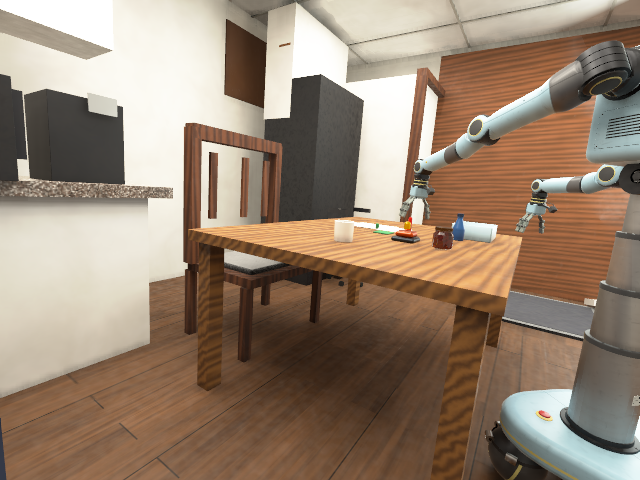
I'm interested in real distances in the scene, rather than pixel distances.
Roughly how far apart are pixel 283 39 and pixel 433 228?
228.1cm

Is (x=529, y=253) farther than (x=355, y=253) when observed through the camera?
Yes

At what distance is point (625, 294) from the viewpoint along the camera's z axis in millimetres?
905

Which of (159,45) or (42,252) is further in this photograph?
(159,45)

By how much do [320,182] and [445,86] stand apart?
6.839 ft

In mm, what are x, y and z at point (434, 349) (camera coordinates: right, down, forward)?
(728, 696, 2024)

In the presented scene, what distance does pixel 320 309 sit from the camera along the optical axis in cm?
254.8

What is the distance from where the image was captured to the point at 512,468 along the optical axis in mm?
1042

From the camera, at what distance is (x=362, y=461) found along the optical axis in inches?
45.08

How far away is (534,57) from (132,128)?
392.7cm

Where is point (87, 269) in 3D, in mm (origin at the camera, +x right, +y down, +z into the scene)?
(-1109, 141, 1519)

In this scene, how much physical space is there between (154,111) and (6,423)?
7.649 feet

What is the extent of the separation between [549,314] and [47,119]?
11.835 feet

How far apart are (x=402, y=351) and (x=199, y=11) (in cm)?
332.5

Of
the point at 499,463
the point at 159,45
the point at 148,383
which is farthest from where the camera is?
the point at 159,45

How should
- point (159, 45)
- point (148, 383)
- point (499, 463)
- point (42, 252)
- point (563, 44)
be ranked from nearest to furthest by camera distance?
point (499, 463), point (42, 252), point (148, 383), point (159, 45), point (563, 44)

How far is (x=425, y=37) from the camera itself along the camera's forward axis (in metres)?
3.559

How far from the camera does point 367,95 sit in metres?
3.572

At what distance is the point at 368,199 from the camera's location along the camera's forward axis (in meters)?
3.684

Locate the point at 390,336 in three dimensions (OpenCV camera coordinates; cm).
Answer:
(47.9, 65.5, 216.1)

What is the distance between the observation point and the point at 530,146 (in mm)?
3383

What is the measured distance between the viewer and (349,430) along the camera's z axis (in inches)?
50.71
